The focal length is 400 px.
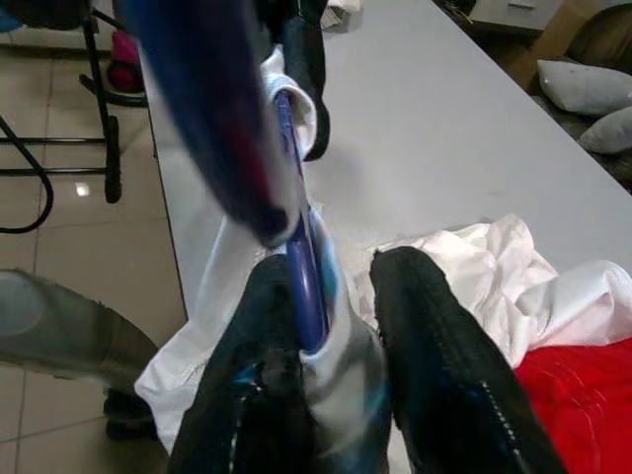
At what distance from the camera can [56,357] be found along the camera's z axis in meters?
0.440

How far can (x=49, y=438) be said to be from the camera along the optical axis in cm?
82.8

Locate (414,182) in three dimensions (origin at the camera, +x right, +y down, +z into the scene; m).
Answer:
(0.123, -0.065, 0.508)

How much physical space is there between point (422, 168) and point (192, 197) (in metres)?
0.298

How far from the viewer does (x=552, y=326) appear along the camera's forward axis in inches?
12.08

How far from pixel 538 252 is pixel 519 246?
0.038 meters

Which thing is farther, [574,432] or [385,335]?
[574,432]

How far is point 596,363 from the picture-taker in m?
0.283

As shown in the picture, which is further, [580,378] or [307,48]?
[580,378]

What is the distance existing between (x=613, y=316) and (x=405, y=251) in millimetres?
320

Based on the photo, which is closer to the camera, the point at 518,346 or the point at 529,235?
the point at 518,346

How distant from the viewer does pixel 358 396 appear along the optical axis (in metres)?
0.065

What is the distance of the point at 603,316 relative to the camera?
31.3 cm

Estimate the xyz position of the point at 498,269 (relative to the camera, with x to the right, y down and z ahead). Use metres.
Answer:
(0.181, 0.035, 0.403)

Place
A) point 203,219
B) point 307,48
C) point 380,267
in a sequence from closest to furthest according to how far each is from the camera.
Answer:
point 380,267 < point 307,48 < point 203,219

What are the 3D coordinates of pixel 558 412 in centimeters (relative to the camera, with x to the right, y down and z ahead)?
(15.1, 11.1, 25.1)

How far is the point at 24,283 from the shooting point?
394mm

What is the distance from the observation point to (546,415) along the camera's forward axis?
0.822ft

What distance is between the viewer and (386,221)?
452 millimetres

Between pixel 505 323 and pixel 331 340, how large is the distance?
29.9 centimetres

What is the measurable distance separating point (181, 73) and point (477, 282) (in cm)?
35.4

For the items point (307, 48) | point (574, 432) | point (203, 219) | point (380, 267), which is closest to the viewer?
point (380, 267)

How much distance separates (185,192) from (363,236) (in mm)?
189
